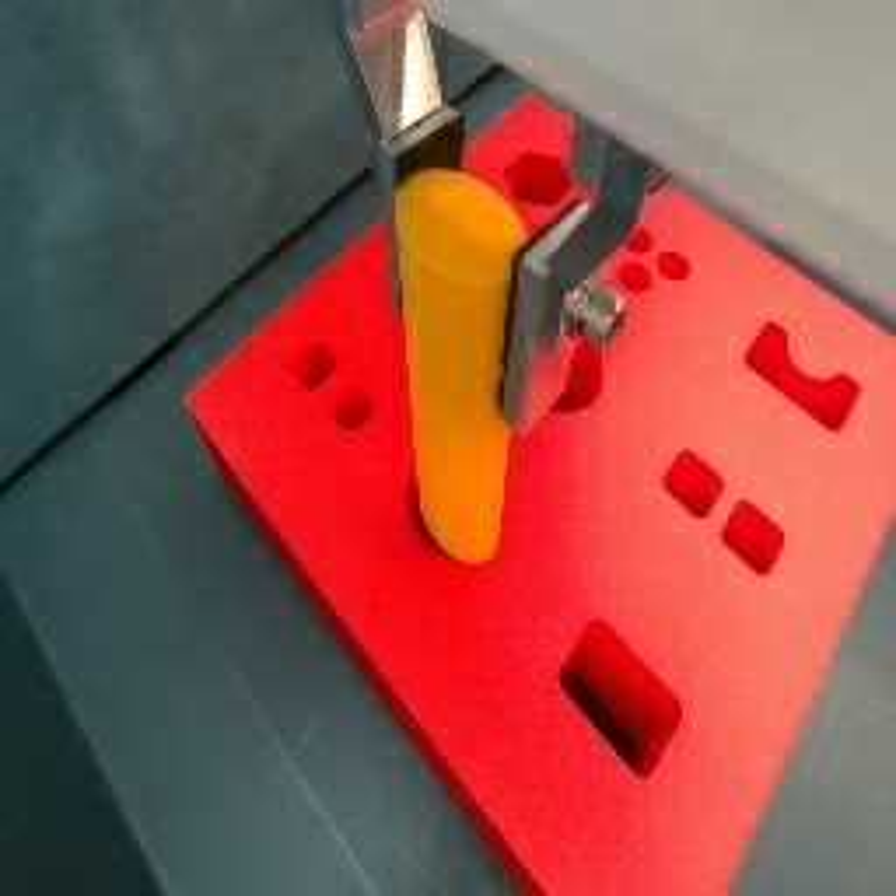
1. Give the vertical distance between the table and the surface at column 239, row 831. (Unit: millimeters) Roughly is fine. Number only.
0
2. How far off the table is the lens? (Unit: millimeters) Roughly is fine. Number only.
231
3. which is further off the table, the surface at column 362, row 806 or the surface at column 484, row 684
surface at column 484, row 684
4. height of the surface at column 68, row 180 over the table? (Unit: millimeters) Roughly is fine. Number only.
60
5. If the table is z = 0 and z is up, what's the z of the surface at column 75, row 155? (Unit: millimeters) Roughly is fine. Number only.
65
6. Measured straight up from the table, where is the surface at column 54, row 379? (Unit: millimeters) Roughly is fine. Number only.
18
